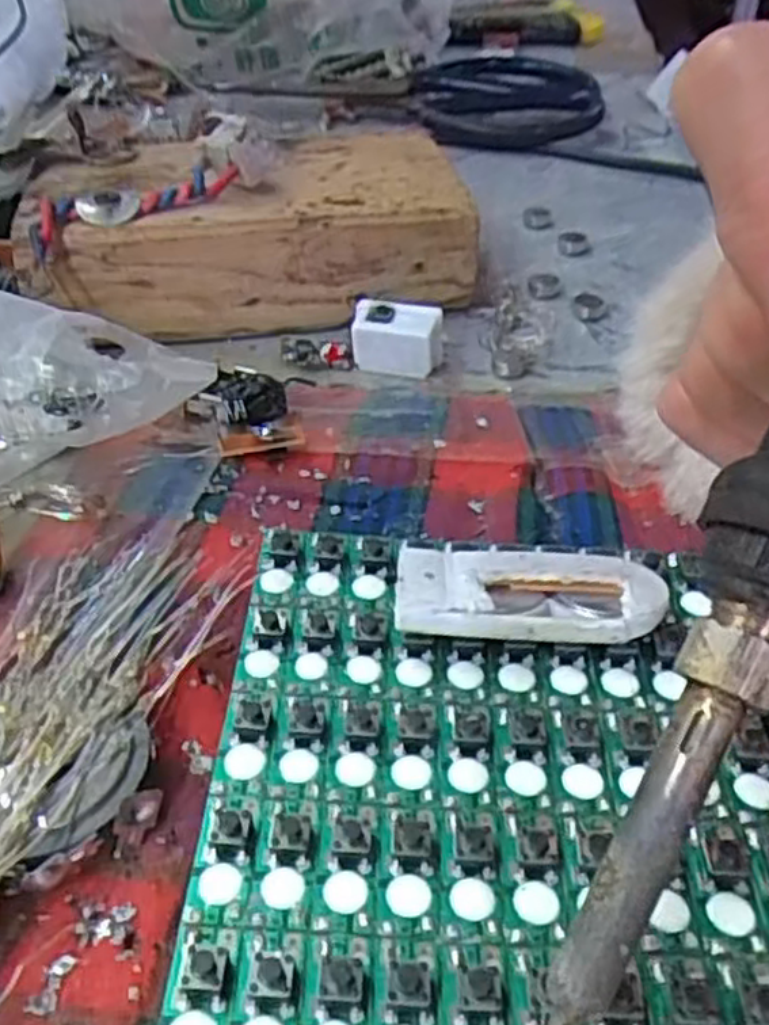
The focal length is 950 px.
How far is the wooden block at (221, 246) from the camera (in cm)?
31.7
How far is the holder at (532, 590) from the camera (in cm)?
18.1
